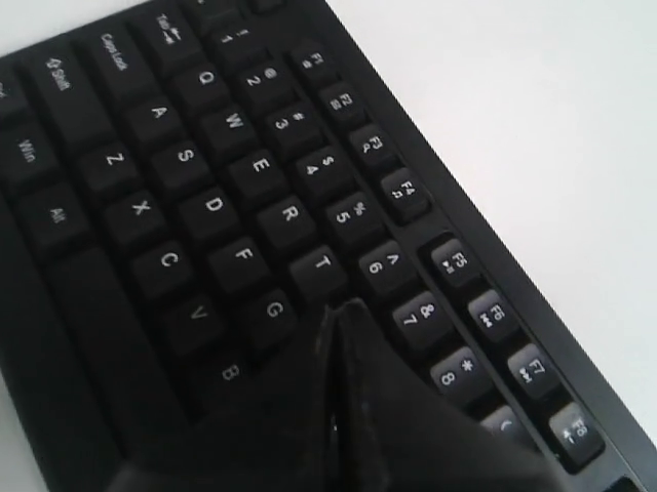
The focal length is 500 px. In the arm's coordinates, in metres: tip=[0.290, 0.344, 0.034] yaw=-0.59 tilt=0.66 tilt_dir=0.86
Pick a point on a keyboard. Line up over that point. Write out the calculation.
Keyboard: at (216, 171)
Going straight down, the gripper lands at: (324, 370)
Gap right in the image ~ -0.034 m
Gap up in the image ~ 0.060 m
Image right, in the arm's axes = (cos(yaw), sin(yaw)) = (cos(-0.59), sin(-0.59)) = (0.831, -0.556)
Image up, in the arm's axes = (-sin(yaw), cos(yaw)) = (0.556, 0.831)
Move = gap right * image right + gap up * image up = -0.034 * (0.831, -0.556) + 0.060 * (0.556, 0.831) = (0.005, 0.069) m
Target = tip + move = (0.290, 0.344) + (0.005, 0.069) = (0.295, 0.413) m
Distance to move = sqrt(0.005**2 + 0.069**2) = 0.069 m
Lined up before moving (within 0.02 m)? 0.069 >= 0.02, so no
